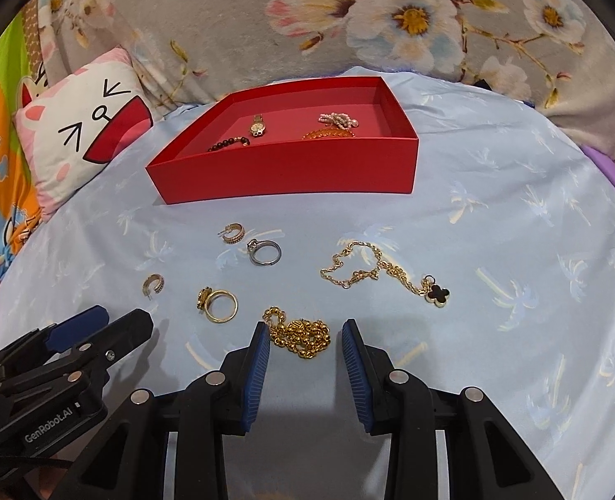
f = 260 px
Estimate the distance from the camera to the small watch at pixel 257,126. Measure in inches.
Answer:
Depth: 12.3 inches.
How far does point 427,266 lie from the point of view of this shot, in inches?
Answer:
5.8 inches, roughly.
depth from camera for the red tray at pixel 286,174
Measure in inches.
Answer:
It's about 7.8 inches away.
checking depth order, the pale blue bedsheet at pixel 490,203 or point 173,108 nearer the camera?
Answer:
Pretty sure it's the pale blue bedsheet at pixel 490,203.
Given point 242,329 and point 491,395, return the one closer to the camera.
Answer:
Point 491,395, I think.
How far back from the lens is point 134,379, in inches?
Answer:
Around 4.6 inches.
